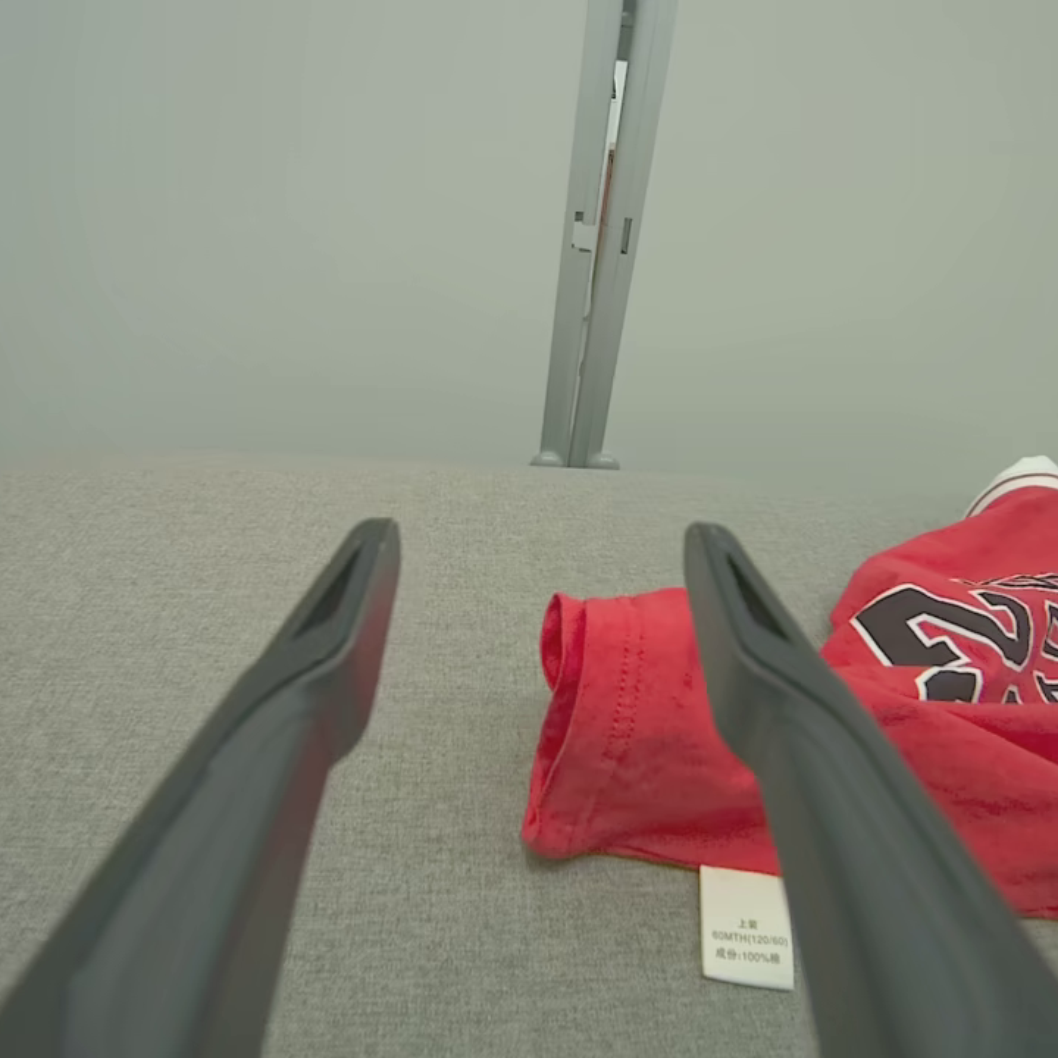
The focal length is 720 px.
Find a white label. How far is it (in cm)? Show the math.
Position in the image: (744, 898)
Edge pixels: (747, 872), (747, 985)
Size in the image = 985 - 872 = 113 px
Real size: about 3.1 cm
Depth = focal length * real size / size in the image = 720 * 3.1 / 113 = 19.8 cm
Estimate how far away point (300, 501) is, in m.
0.406
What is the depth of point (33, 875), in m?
0.204
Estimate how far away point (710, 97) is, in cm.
67.6
